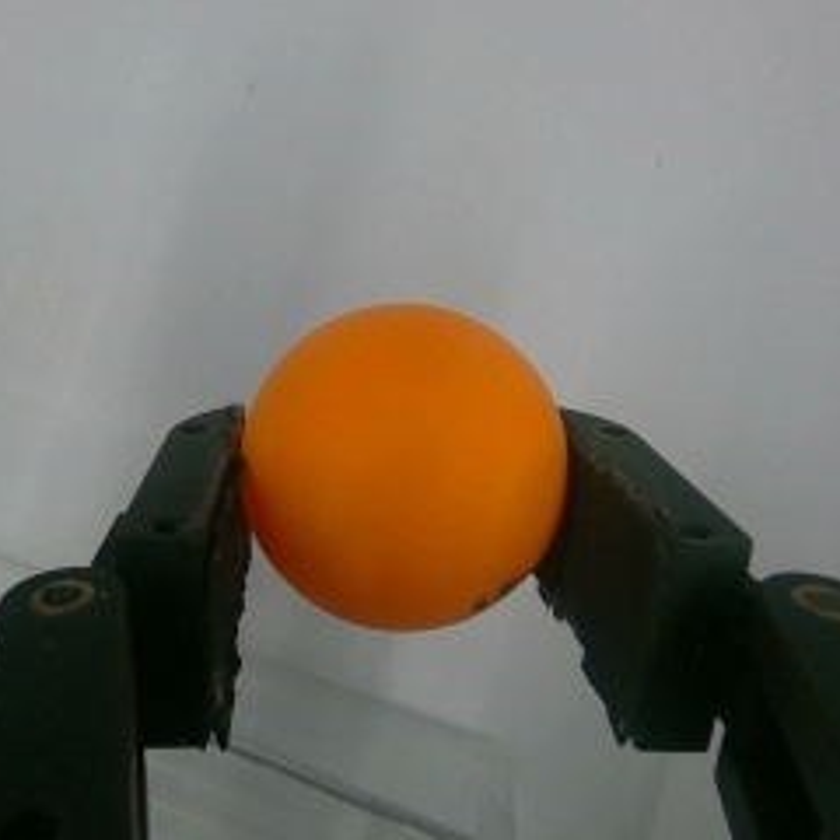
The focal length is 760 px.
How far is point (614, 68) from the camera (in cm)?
22.2
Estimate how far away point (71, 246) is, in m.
0.255
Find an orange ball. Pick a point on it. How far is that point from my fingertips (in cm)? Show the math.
Where the fingertips would meet: pixel (393, 471), depth ≈ 11.4 cm
Orange ball: pixel (404, 442), depth ≈ 7.5 cm
Forward = object depth − fingertip depth = 7.5 − 11.4 = -3.9 cm
Right of the fingertips ≈ -0.2 cm
Down from the fingertips ≈ -0.5 cm
Distance = √(forward² + right² + down²) = √((-3.9)² + (-0.2)² + (-0.5)²) = 3.9 cm
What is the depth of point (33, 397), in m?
0.252
